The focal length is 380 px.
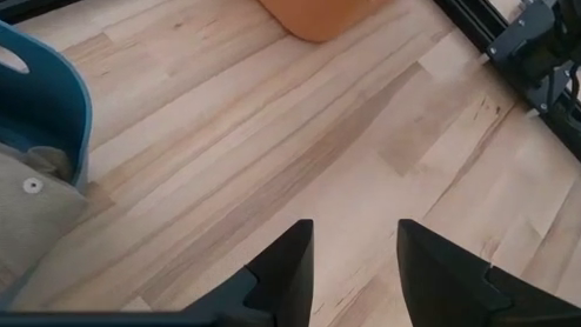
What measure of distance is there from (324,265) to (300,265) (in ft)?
0.945

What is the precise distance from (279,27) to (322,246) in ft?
0.830

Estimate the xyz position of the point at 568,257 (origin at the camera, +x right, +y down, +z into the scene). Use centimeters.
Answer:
(35.7, 12.0, 45.3)

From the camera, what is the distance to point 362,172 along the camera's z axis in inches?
15.96

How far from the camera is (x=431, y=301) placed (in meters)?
0.077

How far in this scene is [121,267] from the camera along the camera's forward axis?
307mm

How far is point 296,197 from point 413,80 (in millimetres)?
232

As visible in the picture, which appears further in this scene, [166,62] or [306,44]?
[306,44]

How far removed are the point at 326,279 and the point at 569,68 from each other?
1.587 ft

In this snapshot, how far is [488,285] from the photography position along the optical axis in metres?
0.063

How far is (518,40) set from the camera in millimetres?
526

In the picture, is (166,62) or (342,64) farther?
(342,64)

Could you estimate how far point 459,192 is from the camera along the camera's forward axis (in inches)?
17.16

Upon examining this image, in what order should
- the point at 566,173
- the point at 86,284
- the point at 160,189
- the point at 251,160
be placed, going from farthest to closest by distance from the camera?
the point at 566,173 > the point at 251,160 > the point at 160,189 > the point at 86,284

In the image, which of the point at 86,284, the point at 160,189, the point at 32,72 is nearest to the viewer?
the point at 32,72

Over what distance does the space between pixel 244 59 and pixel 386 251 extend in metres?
0.250

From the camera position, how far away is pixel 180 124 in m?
0.365

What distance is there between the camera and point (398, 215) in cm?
39.9

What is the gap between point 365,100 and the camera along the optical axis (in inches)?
17.45

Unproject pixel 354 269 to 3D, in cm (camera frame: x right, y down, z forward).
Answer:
(6.2, 10.3, 36.3)

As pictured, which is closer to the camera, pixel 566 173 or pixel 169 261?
pixel 169 261

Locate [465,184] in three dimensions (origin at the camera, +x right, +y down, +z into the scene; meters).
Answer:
(0.212, 0.025, 0.444)

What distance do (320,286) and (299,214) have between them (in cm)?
7.0
